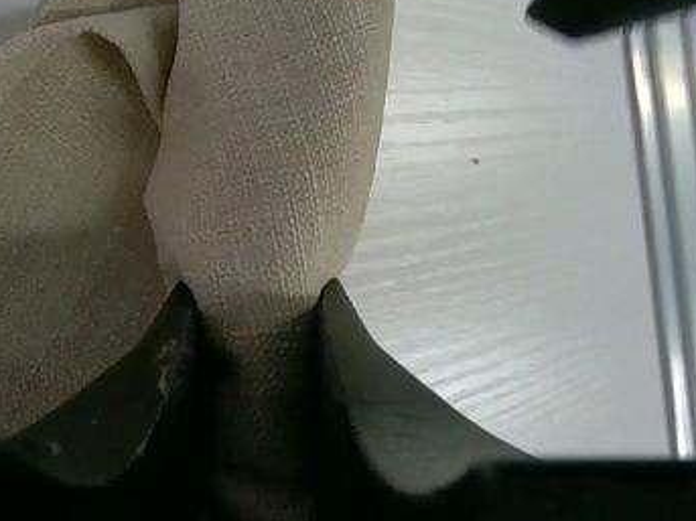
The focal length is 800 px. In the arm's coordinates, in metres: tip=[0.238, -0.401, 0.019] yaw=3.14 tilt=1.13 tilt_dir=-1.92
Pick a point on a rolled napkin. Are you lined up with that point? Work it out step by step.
Rolled napkin: pixel (285, 15)
Going straight down, the gripper lands at: (214, 300)
Offset right in the picture ≈ -0.005 m, after correcting for the viewing angle (in raw pixels, the point is right of the landing spot)
Offset up in the picture ≈ 0.049 m
Picture right, in the arm's axes = (cos(yaw), sin(yaw)) = (cos(3.14), sin(3.14)) = (-1.000, 0.002)
Picture up, in the arm's axes = (-sin(yaw), cos(yaw)) = (-0.002, -1.000)
Move = offset right × picture right + offset up × picture up = -0.005 × (-1.000, 0.002) + 0.049 × (-0.002, -1.000) = (0.005, -0.049) m
Goal = tip + move = (0.238, -0.401) + (0.005, -0.049) = (0.243, -0.450) m
Length of the move = √(0.005² + (-0.049)²) = 0.049 m
Lined up (within 0.02 m)? 0.049 ≥ 0.02, so no
